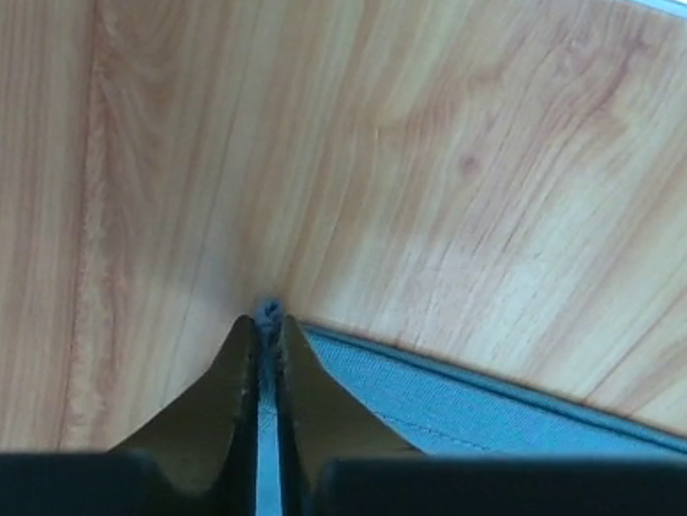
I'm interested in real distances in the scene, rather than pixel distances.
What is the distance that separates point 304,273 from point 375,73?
0.045m

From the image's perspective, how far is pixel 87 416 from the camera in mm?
171

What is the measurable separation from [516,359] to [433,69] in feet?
0.225

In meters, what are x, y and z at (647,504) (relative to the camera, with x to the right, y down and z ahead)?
(0.015, 0.012, 0.035)

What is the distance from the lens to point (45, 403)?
0.170 m

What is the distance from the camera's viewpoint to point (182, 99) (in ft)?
0.407

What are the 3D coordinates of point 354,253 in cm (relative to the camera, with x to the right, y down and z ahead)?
(0.2, -0.1, 14.1)

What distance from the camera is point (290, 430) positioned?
92 mm

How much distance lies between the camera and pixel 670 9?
0.114 m

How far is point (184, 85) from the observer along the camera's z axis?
4.83 inches

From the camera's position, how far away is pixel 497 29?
0.379 ft

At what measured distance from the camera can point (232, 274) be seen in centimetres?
14.5

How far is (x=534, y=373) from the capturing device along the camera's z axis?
0.514ft

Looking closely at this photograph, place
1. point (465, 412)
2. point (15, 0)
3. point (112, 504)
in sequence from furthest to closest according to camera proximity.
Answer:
point (465, 412)
point (15, 0)
point (112, 504)

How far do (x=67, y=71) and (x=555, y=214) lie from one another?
9.6 centimetres

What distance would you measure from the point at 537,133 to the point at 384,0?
36mm

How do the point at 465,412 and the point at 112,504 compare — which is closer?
the point at 112,504

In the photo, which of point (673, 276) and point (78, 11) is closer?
point (78, 11)

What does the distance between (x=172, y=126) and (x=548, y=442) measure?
0.112m

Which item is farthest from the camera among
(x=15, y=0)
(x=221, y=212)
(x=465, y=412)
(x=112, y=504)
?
(x=465, y=412)

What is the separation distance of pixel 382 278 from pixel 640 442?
0.074 m

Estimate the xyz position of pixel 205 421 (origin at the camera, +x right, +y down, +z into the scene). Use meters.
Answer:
(-0.018, 0.022, 0.090)

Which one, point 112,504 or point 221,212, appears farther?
point 221,212
